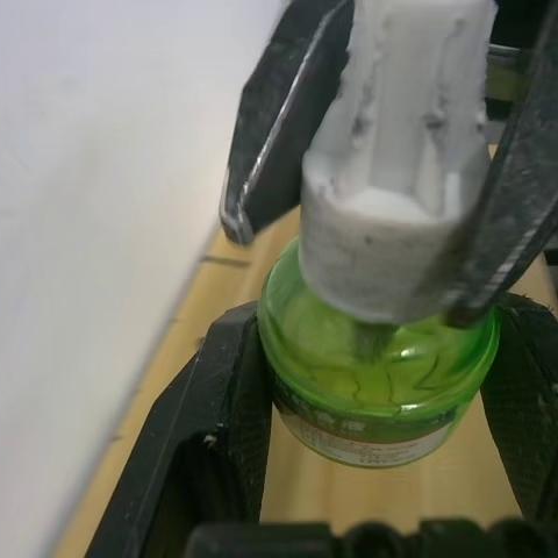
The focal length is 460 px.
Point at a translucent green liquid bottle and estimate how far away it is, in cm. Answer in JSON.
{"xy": [373, 395], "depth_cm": 6.9}
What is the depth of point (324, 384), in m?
0.07
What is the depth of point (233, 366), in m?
0.07
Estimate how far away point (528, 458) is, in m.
0.07
